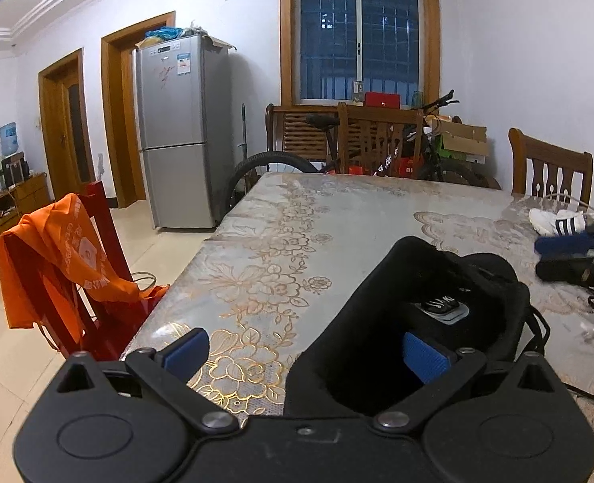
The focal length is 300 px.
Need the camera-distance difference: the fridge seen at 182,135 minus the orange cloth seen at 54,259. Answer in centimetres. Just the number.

137.0

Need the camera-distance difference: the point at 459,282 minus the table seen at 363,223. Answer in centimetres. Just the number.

-31.8

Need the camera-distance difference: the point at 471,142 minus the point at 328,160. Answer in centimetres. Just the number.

-57.9

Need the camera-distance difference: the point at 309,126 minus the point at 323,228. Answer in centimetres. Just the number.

178.4

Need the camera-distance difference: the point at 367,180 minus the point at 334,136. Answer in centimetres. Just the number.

-91.8

